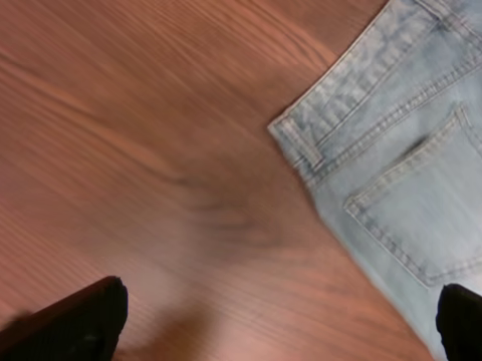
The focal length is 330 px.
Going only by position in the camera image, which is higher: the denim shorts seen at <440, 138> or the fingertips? the denim shorts seen at <440, 138>
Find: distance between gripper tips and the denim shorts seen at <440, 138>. 238 mm
